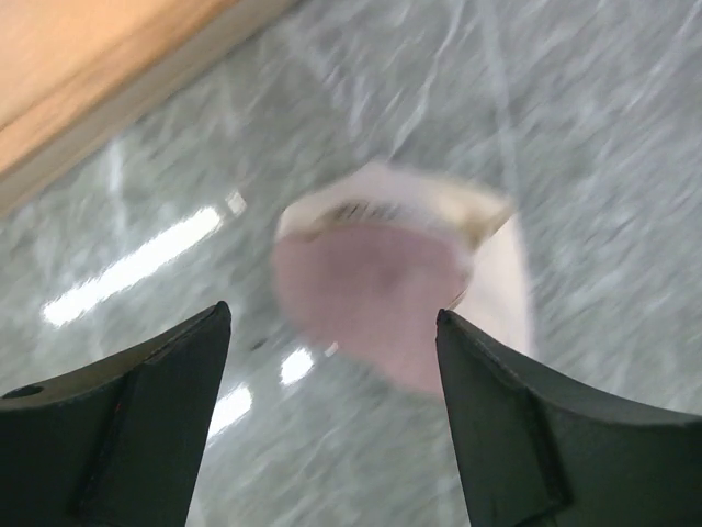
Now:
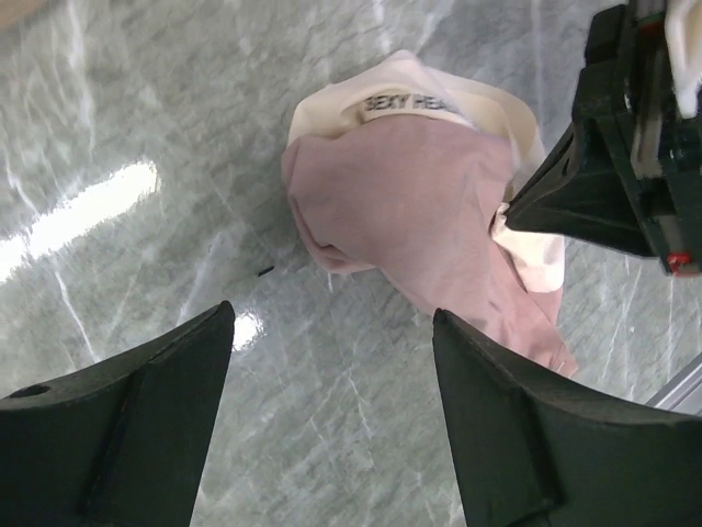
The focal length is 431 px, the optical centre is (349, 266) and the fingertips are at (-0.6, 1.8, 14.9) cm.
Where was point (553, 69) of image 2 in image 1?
[521, 165]
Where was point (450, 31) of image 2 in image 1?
[419, 140]
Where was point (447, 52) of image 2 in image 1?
[417, 158]
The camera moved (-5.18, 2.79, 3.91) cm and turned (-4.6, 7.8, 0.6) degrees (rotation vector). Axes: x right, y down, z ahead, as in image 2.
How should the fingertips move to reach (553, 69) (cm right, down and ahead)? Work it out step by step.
Same point in image 1: (521, 165)
Lens distortion: small
Without the rotation = (521, 165) rotated by (4.6, -7.8, -0.6) degrees = (458, 131)
Shift in x = 458 - 553 = -95 px
Pixels from centre = 458 - 349 = 109 px
Depth = (focal length × move right - pixels from centre × move ahead) / shift = (431 × (-5.18) - 109 × 3.91) / (-95) = (-2232.58 - 426.19) / (-95) = -2658.77 / (-95) = 28.0 cm
Right of the camera ≈ 13.4 cm
Down from the camera ≈ -12.9 cm
From the fingertips = (right, down, depth) - fingertips = (13.4, -12.9, 28.0) - (-0.6, 1.8, 14.9) = (14.0, -14.7, 13.1) cm
Would closing now pinch that exact spot? no
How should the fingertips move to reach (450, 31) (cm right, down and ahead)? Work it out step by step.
Same point in image 1: (419, 140)
Lens distortion: small
Without the rotation = (419, 140) rotated by (4.6, -7.8, -0.6) degrees = (359, 103)
Shift in x = 359 - 450 = -91 px
Pixels from centre = 359 - 349 = 10 px
Depth = (focal length × move right - pixels from centre × move ahead) / shift = (431 × (-5.18) - 10 × 3.91) / (-91) = (-2232.58 - 39.1) / (-91) = -2271.68 / (-91) = 25.0 cm
Right of the camera = (x - centre x) × depth / focal length = (450 - 349) × 25.0 / 431 = 5.9 cm
Down from the camera = (y - centre y) × depth / focal length = (31 - 266) × 25.0 / 431 = -13.6 cm
From the fingertips = (right, down, depth) - fingertips = (5.9, -13.6, 25.0) - (-0.6, 1.8, 14.9) = (6.5, -15.4, 10.1) cm
Would closing now pinch that exact spot? no
